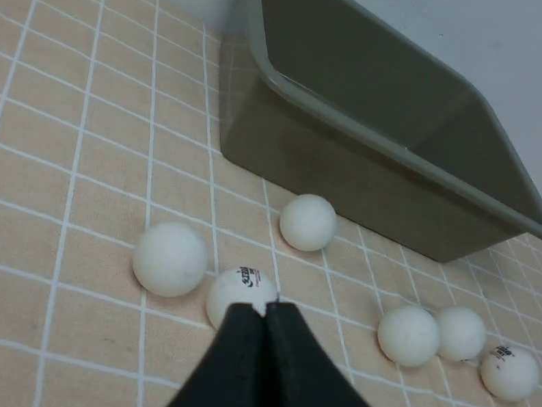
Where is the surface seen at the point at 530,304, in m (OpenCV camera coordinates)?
(0.265, 0.103, 0.647)

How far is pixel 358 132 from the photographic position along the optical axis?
1.326 feet

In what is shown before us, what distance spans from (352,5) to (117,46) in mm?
226

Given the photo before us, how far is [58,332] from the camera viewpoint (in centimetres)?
28.7

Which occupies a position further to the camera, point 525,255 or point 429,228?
point 525,255

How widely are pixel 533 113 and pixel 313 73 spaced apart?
0.262 metres

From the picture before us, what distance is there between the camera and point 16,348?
0.884ft

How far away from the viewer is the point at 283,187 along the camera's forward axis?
0.480m

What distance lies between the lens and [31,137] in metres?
0.352

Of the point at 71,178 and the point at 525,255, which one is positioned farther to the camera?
the point at 525,255

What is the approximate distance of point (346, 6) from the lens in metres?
0.568

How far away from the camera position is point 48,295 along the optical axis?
295mm

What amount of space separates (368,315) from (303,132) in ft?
0.468

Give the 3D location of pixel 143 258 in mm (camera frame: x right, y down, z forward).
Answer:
(-66, 29, 317)

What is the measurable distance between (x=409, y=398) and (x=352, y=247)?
125 millimetres

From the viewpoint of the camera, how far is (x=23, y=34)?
0.405 metres

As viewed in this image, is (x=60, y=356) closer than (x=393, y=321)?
Yes
